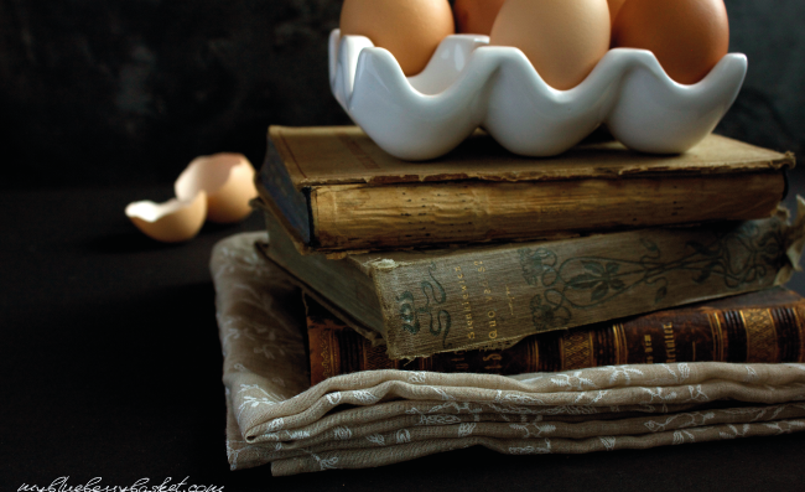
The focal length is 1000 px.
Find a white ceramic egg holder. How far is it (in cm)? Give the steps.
Pixel: (523, 101)
Edge pixels: (333, 93), (731, 104)
Size in pixels = sqrt((731 - 333)^2 + (104 - 93)^2) = 398 px
True size ≈ 14.3 cm
Depth = focal length * true size / size in pixels = 1000 * 14.3 / 398 = 35.9 cm
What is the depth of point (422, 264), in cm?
34.1
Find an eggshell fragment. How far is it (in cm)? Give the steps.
Pixel: (219, 185)
Edge pixels: (182, 172), (255, 196)
Size in pixels = sqrt((255 - 182)^2 + (196 - 172)^2) = 77 px
True size ≈ 4.4 cm
Depth = focal length * true size / size in pixels = 1000 * 4.4 / 77 = 57.1 cm
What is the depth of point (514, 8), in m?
0.36
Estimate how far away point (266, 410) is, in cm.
31.6
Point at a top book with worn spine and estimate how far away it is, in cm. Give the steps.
Pixel: (503, 190)
Edge pixels: (261, 193), (785, 186)
Size in pixels = sqrt((785 - 261)^2 + (193 - 186)^2) = 524 px
True size ≈ 19.1 cm
Depth = focal length * true size / size in pixels = 1000 * 19.1 / 524 = 36.5 cm
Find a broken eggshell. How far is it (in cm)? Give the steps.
Pixel: (170, 218)
Edge pixels: (131, 219), (206, 216)
Size in pixels = sqrt((206 - 131)^2 + (219 - 216)^2) = 75 px
True size ≈ 3.9 cm
Depth = focal length * true size / size in pixels = 1000 * 3.9 / 75 = 52.0 cm
